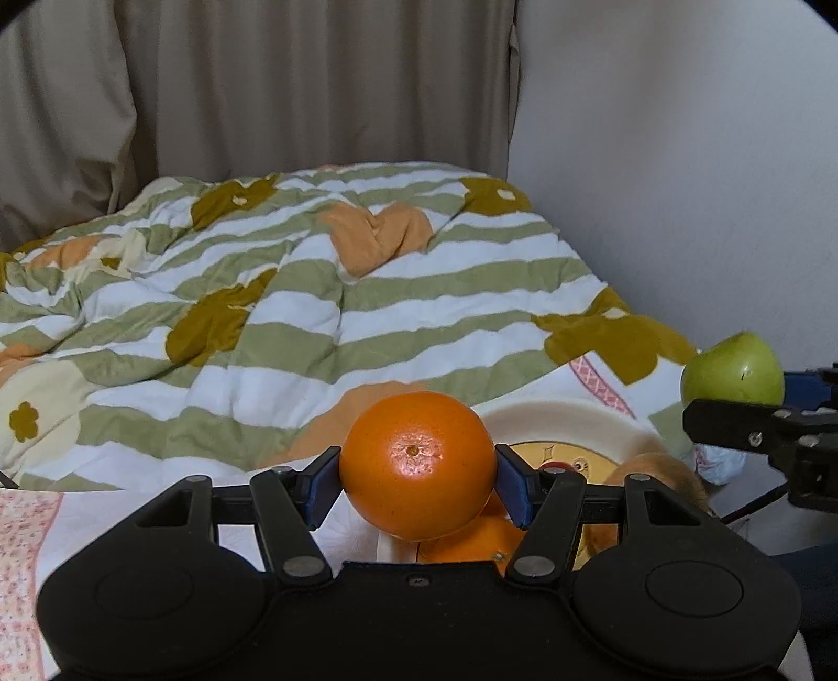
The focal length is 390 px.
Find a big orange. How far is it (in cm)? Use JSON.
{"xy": [417, 462], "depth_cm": 12.2}
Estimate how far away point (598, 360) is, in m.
0.310
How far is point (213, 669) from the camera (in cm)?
3.5
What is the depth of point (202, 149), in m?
0.903
